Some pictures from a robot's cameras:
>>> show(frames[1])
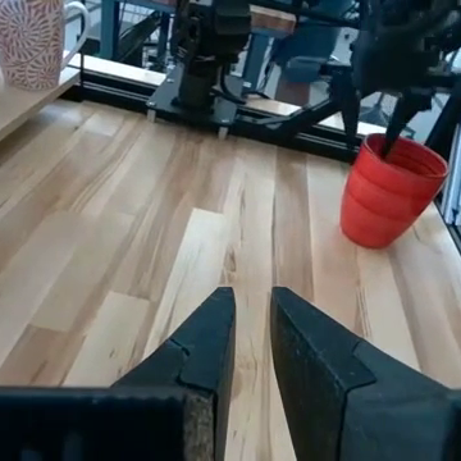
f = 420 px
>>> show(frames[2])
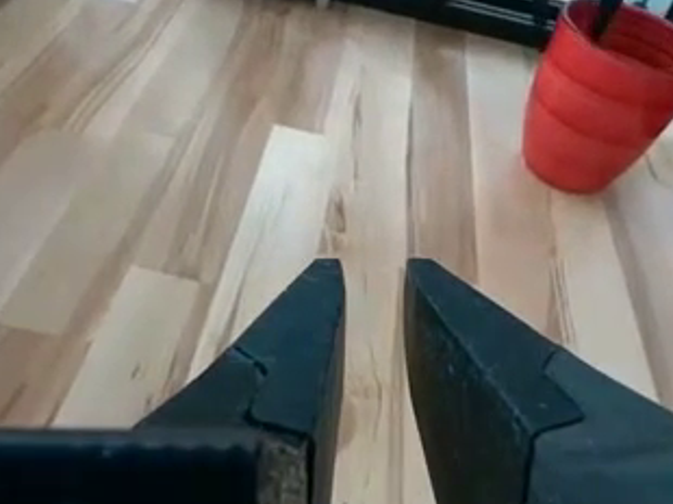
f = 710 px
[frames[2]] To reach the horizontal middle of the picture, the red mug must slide left.
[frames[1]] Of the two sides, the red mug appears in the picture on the right.
